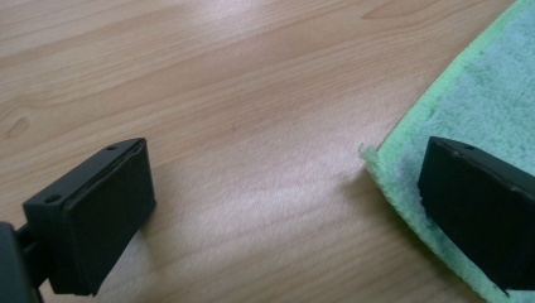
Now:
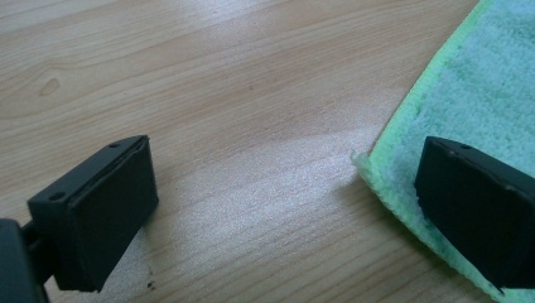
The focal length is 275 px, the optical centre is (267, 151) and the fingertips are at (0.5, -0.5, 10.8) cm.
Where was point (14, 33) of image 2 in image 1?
out of view
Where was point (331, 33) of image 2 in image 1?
[322, 65]
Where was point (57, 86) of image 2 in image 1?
[26, 127]
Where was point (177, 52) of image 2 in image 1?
[157, 88]
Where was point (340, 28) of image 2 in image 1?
[332, 59]
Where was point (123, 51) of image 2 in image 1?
[98, 86]
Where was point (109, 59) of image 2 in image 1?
[83, 96]
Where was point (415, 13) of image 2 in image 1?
[413, 42]
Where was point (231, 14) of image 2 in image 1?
[216, 44]
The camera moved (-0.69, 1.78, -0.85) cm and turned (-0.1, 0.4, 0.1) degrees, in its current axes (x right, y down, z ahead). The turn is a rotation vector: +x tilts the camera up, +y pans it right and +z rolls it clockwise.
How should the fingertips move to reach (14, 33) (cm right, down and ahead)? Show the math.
Same point in image 1: out of view, so can't triangulate
Estimated depth ≈ 12.5 cm
Right of the camera = (x - centre x) * depth / focal length = (14 - 267) * 12.5 / 275 = -11.5 cm
Down from the camera = (y - centre y) * depth / focal length = (33 - 151) * 12.5 / 275 = -5.4 cm
From the fingertips = (right, down, depth) - fingertips = (-11.5, -5.4, 12.5) - (0.5, -0.5, 10.8) = (-12.0, -4.9, 1.7) cm
Would closing now pinch that exact spot? no
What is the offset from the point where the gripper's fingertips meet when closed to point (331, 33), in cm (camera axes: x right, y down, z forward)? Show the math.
Same point in image 1: (322, 65)
Lens distortion: small
Corrected for the turn = (322, 65) rotated by (0.1, -0.4, -0.1) degrees = (320, 64)
Parallax in y = 64 - 33 = 31 px
Pixels from centre = 64 - 151 = -87 px
Depth = (focal length * move down - pixels from centre * move ahead) / parallax = (275 * 1.78 - (-87) * (-0.85)) / 31 = (489.5 - 73.95) / 31 = 415.55 / 31 = 13.4 cm
Right of the camera = (x - centre x) * depth / focal length = (331 - 267) * 13.4 / 275 = 3.1 cm
Down from the camera = (y - centre y) * depth / focal length = (33 - 151) * 13.4 / 275 = -5.7 cm
From the fingertips = (right, down, depth) - fingertips = (3.1, -5.7, 13.4) - (0.5, -0.5, 10.8) = (2.6, -5.2, 2.6) cm
Would closing now pinch that exact spot? no
